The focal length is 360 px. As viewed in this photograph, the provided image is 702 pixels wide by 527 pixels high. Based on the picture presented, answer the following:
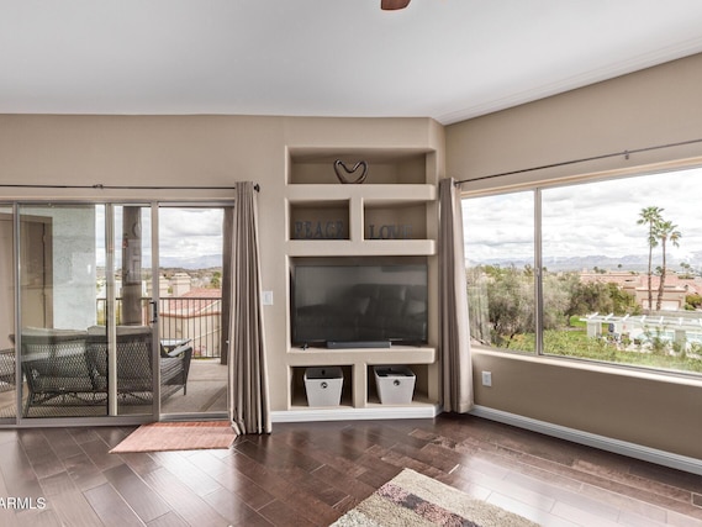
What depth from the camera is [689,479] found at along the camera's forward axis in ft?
7.77

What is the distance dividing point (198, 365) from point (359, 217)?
2.09 metres

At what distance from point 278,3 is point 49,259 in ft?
10.1

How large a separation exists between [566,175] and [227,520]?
133 inches

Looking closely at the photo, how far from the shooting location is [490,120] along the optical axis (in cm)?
334

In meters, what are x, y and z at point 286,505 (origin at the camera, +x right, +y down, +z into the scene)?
(-0.38, 1.44, 2.17)

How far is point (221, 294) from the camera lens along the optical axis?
134 inches

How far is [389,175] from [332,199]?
2.63 feet

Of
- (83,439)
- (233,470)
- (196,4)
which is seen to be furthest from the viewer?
(83,439)

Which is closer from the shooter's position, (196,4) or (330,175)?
(196,4)

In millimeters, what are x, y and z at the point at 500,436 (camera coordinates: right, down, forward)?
(1246, 1438, 3018)

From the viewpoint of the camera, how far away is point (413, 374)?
3586 millimetres

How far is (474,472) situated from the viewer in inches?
97.8

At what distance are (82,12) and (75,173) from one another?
173cm

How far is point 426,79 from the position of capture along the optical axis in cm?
273

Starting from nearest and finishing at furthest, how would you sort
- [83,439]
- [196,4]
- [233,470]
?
[196,4] < [233,470] < [83,439]

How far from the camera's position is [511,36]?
222 cm

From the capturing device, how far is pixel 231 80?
8.92ft

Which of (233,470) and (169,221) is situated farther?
(169,221)

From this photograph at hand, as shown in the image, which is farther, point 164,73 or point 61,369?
point 61,369

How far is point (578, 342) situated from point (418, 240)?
161cm

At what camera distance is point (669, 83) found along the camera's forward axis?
251 cm

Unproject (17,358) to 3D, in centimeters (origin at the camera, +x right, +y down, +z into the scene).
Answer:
(-304, 87, 334)
